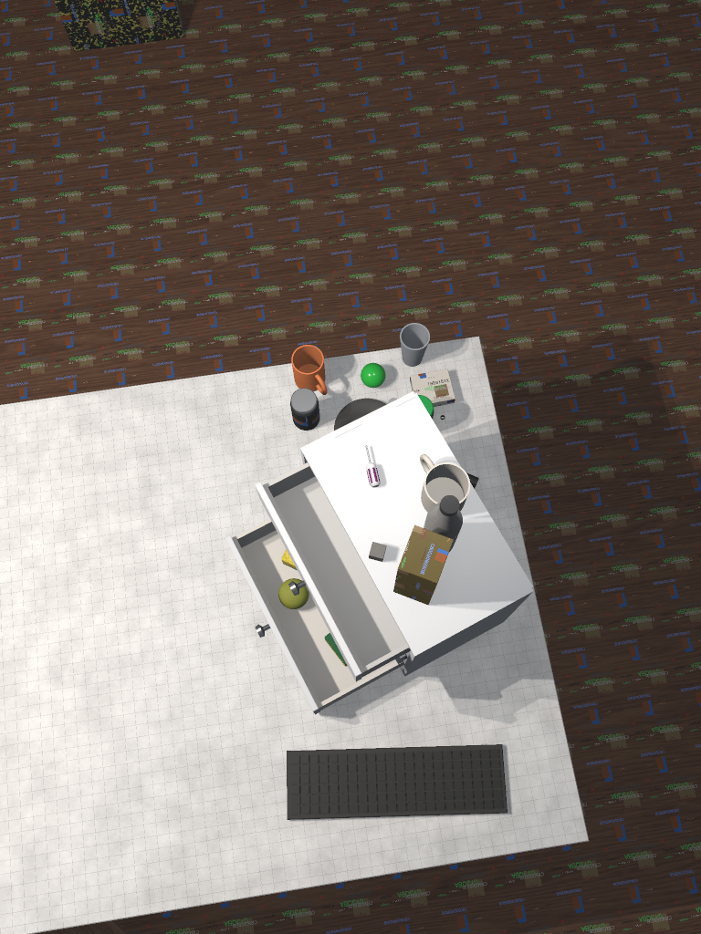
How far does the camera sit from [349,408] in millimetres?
2109

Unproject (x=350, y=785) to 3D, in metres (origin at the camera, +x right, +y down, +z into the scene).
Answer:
(-0.001, 0.632, 1.853)

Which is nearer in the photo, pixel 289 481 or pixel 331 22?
pixel 289 481

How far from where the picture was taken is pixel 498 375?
116.52 inches

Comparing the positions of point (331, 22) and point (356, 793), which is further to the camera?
point (331, 22)

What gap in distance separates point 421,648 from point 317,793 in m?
0.453

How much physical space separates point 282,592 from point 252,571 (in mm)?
76

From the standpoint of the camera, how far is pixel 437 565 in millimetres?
1452

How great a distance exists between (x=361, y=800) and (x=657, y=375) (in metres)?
1.741

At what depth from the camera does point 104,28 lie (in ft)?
10.773

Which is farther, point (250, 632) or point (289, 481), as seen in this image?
point (250, 632)

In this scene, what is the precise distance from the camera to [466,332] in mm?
3007

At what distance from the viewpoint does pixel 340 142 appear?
3.237 metres

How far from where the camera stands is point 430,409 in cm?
200.0

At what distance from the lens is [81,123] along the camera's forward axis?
10.725 ft

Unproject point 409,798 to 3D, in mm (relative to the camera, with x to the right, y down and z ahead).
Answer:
(116, 655, 1845)

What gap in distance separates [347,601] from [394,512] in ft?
0.654
